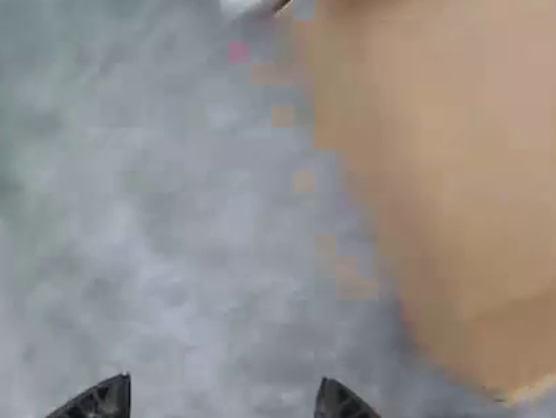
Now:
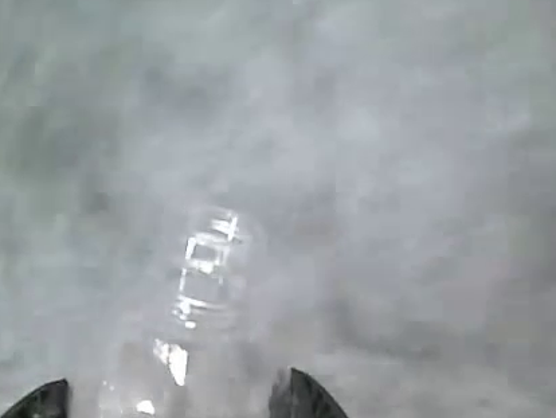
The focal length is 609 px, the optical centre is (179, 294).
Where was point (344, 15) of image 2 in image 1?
[166, 20]
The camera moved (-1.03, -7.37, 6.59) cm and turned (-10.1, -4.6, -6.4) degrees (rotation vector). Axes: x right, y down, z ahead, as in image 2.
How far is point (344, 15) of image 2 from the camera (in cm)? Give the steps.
In image 1: (166, 20)
Lens distortion: small
Without the rotation = (166, 20) rotated by (10.1, 4.6, 6.4) degrees = (257, -120)
Disparity in y = -120 − 15 = -135 px
Pixels from centre = -120 − 294 = -414 px
Depth = (focal length × move down − pixels from centre × move ahead) ÷ disparity = (609 × (-7.37) − (-414) × 6.59) ÷ (-135) = (-4488.33 − (-2728.26)) ÷ (-135) = -1760.07 ÷ (-135) = 13.0 cm
